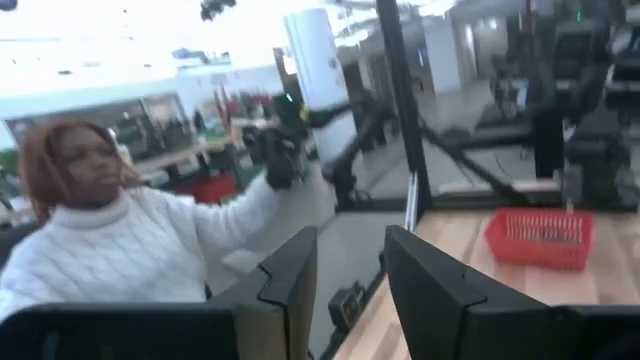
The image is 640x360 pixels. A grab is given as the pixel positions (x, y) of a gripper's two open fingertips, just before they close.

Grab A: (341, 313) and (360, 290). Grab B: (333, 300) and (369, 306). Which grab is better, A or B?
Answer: B

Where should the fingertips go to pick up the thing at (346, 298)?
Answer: [[321, 326], [368, 299]]

